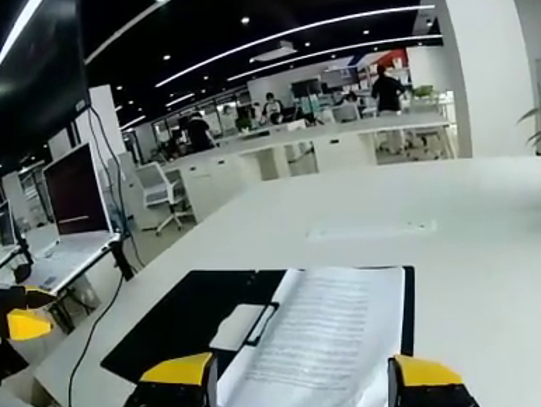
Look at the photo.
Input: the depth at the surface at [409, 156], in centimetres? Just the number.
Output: 396.3
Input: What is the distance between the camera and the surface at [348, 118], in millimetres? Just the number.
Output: 3511
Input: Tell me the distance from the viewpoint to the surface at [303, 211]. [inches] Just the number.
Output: 33.4
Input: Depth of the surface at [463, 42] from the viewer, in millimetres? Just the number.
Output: 1930
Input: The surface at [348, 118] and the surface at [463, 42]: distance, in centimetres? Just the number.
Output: 177.5
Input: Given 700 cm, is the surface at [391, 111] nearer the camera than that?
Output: Yes
